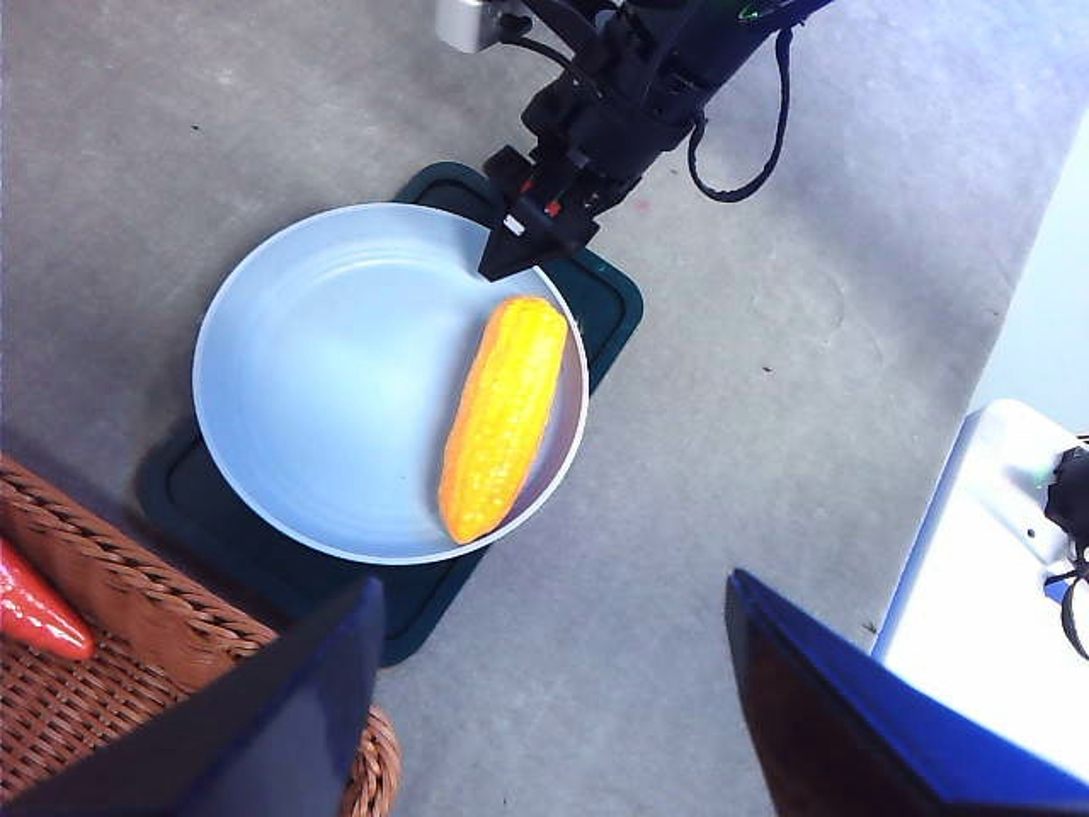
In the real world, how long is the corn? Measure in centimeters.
13.9 centimeters

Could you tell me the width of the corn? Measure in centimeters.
4.7 centimeters

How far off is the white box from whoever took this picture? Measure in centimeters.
47.1 centimeters

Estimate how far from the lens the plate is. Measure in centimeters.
42.8 centimeters

